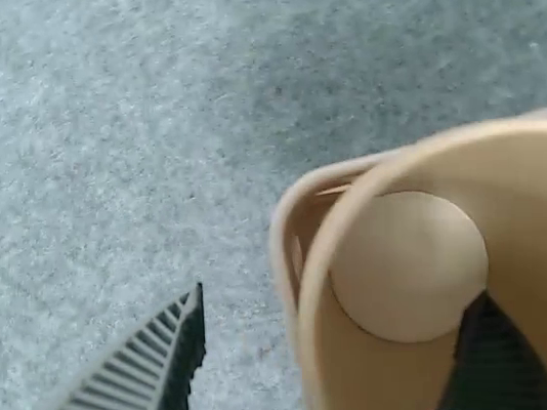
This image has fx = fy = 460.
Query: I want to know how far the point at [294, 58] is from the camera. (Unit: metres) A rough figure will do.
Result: 0.24 m or so.
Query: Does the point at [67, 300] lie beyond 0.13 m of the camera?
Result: yep
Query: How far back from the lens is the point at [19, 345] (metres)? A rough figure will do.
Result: Somewhere near 0.27 m.
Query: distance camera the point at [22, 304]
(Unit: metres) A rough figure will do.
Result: 0.27 m, roughly.
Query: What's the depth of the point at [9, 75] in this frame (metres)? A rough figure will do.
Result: It's about 0.27 m away.
